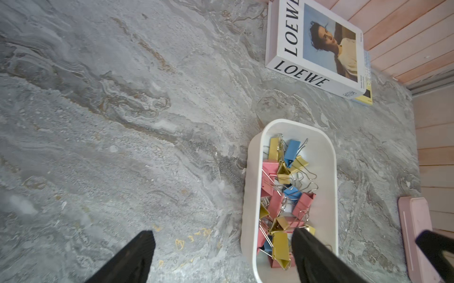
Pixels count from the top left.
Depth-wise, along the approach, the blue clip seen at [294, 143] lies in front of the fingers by 0.217 m.
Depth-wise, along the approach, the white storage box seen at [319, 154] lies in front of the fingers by 0.201 m.
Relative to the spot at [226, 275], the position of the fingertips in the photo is higher.
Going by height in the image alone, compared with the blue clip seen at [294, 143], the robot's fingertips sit lower.
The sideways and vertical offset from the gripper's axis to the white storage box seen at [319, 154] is 0.185 m to the right and 0.066 m down.
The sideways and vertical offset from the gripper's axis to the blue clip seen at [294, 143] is 0.139 m to the right and 0.052 m down.
